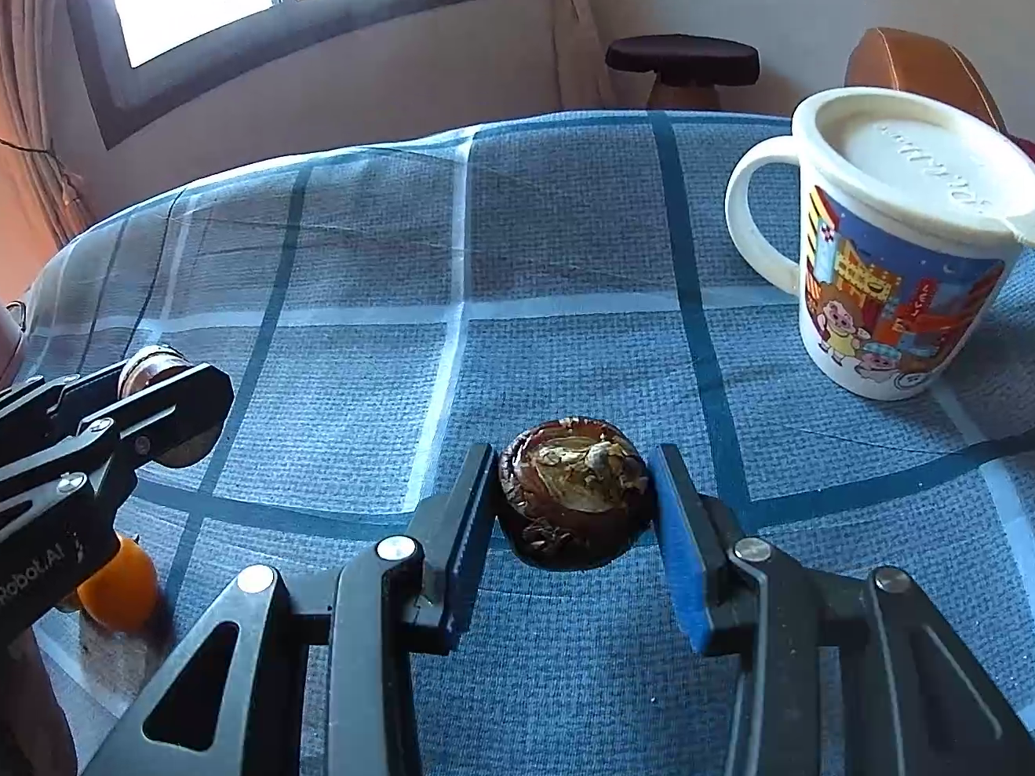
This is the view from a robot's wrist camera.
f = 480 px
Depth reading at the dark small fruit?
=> Maybe 10.2 cm.
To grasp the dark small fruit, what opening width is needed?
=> Close to 3.5 cm.
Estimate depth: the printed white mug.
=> I'd estimate 10.2 cm.
